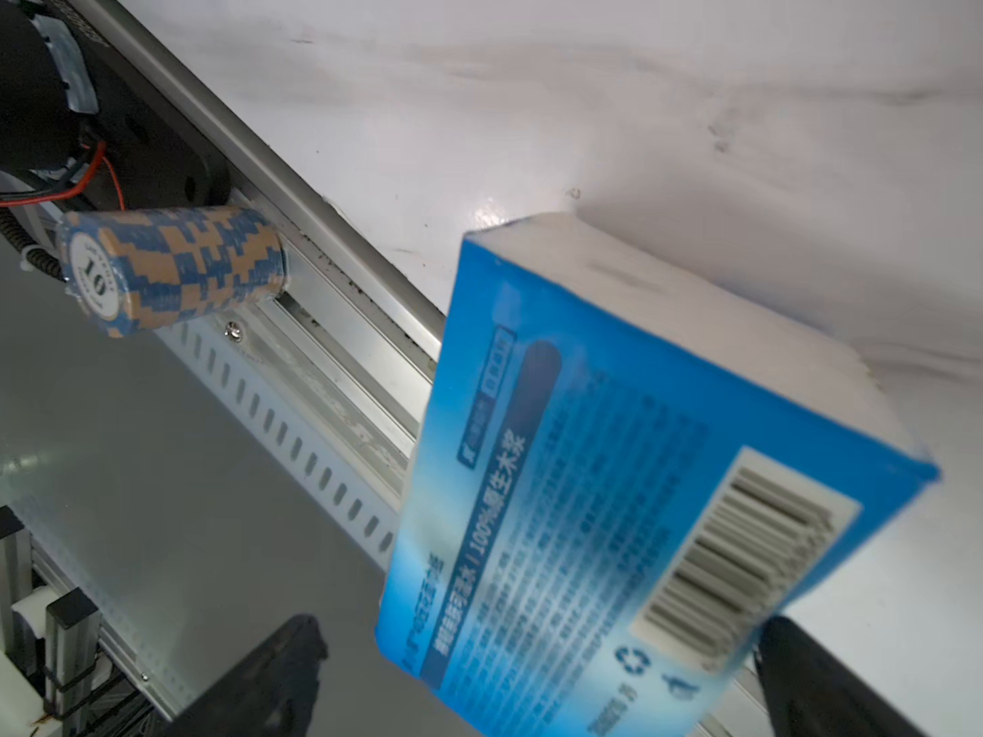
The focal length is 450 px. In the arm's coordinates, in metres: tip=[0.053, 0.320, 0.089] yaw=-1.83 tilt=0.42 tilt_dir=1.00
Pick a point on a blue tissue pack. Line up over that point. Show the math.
Blue tissue pack: pixel (605, 492)
Spot straight below the gripper: (559, 605)
Offset right in the picture ≈ 0.009 m
Offset up in the picture ≈ 0.031 m
Picture right, in the arm's axes = (cos(yaw), sin(yaw)) = (cos(-1.83), sin(-1.83)) = (-0.256, -0.967)
Picture up, in the arm's axes = (-sin(yaw), cos(yaw)) = (0.967, -0.256)
Move = offset right × picture right + offset up × picture up = 0.009 × (-0.256, -0.967) + 0.031 × (0.967, -0.256) = (0.028, -0.017) m
Goal = tip + move = (0.053, 0.320) + (0.028, -0.017) = (0.081, 0.303) m
Length of the move = √(0.028² + (-0.017)²) = 0.033 m
Lined up already (within 0.02 m)? 0.033 ≥ 0.02, so no
